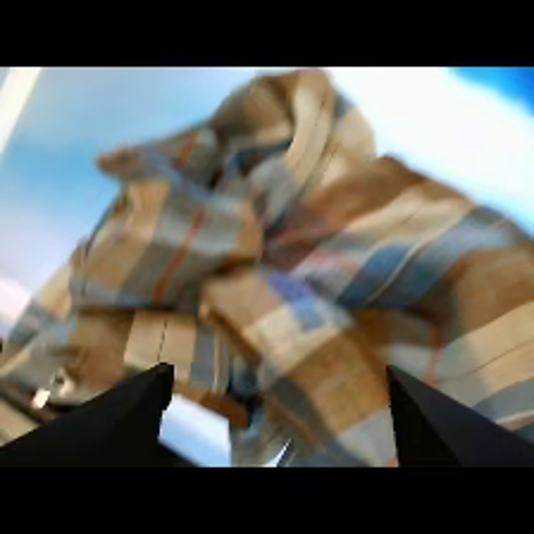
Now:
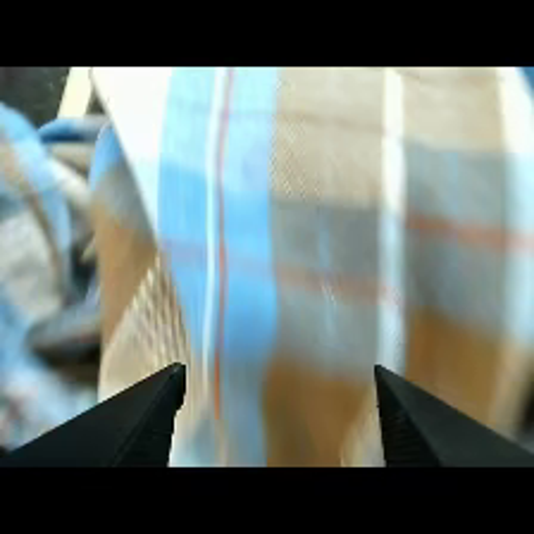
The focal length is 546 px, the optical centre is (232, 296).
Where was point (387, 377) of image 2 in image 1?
on the gripper
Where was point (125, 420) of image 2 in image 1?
on the gripper
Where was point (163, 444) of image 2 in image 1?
on the gripper
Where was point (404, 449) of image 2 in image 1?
on the gripper
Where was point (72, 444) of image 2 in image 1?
on the gripper
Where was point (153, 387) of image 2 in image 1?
on the gripper
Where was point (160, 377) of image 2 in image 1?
on the gripper
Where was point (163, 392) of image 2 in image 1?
on the gripper
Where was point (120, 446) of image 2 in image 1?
on the gripper
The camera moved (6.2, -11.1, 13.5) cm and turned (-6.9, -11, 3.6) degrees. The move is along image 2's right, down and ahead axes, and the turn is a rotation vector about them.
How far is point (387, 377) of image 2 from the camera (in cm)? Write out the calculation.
Match in image 1: it moves with the camera, so can't triangulate
Depth by eye ≈ 15.3 cm
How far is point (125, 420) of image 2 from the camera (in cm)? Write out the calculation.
Match in image 1: it moves with the camera, so can't triangulate
Depth by eye ≈ 12.4 cm
